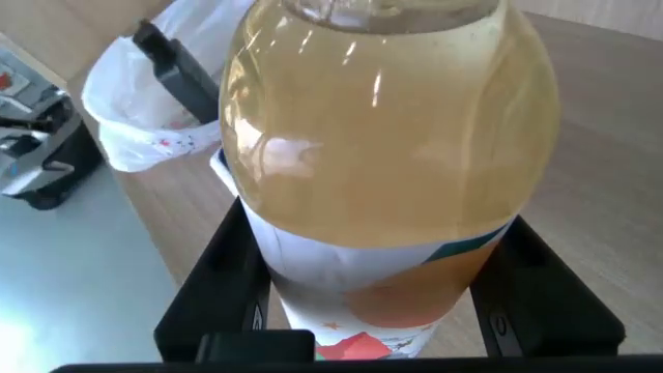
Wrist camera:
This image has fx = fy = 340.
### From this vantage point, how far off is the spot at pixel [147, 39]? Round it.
37 cm

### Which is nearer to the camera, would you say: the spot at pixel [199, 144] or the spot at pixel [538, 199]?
the spot at pixel [538, 199]

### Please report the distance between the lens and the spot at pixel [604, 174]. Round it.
28 cm

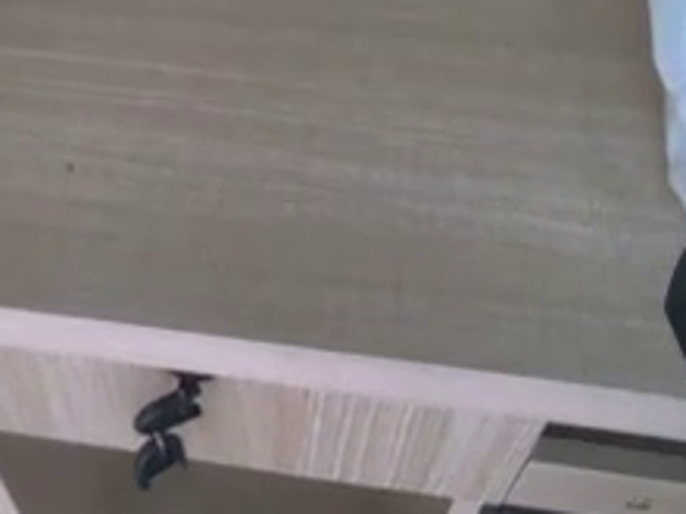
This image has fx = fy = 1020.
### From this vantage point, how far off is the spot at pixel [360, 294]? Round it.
38 cm

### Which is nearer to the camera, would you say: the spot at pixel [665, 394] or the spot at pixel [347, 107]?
the spot at pixel [665, 394]

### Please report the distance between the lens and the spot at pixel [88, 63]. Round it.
44 cm

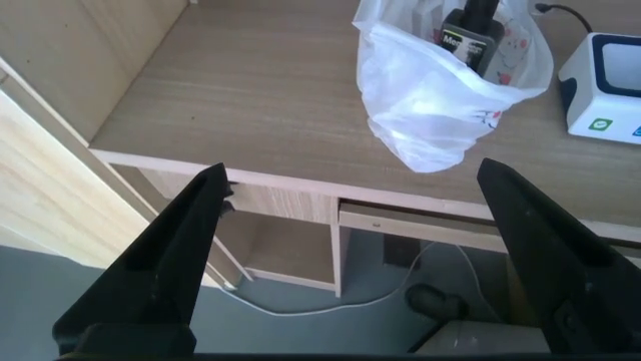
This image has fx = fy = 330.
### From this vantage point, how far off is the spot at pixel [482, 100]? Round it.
31 cm

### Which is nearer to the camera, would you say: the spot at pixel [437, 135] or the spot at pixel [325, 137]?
the spot at pixel [437, 135]

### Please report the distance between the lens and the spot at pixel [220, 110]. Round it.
44 cm

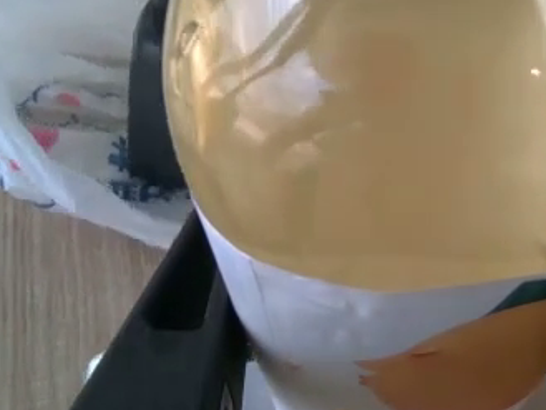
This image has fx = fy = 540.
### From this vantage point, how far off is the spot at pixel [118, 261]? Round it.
29 cm

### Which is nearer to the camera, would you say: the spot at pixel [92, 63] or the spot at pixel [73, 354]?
the spot at pixel [73, 354]

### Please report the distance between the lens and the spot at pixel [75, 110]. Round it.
32 cm

